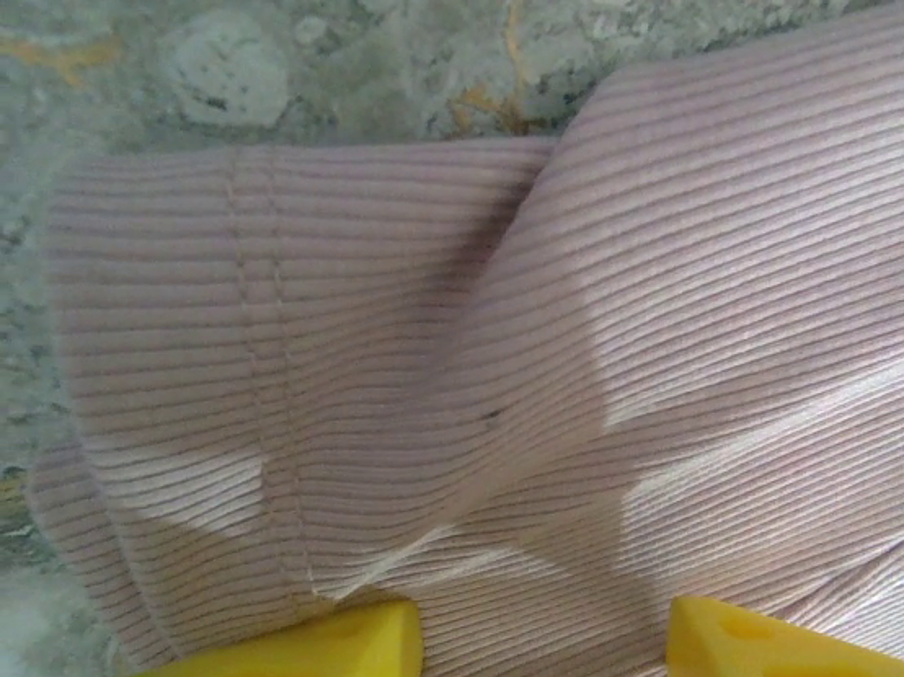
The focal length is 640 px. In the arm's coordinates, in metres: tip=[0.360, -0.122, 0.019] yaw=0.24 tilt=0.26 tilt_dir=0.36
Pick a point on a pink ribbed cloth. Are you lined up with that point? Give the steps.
Pink ribbed cloth: pixel (709, 343)
Going straight down, the gripper lands at: (539, 633)
Offset right in the picture ≈ 0.020 m
Offset up in the picture ≈ 0.044 m
Picture right, in the arm's axes = (cos(yaw), sin(yaw)) = (cos(0.24), sin(0.24)) = (0.971, 0.238)
Picture up, in the arm's axes = (-sin(yaw), cos(yaw)) = (-0.238, 0.971)
Move = offset right · picture right + offset up · picture up = 0.020 · (0.971, 0.238) + 0.044 · (-0.238, 0.971) = (0.009, 0.047) m
New position = tip + move = (0.360, -0.122) + (0.009, 0.047) = (0.369, -0.075) m
Distance to move = √(0.009² + 0.047²) = 0.048 m
Lined up (within 0.02 m)? 0.048 ≥ 0.02, so no
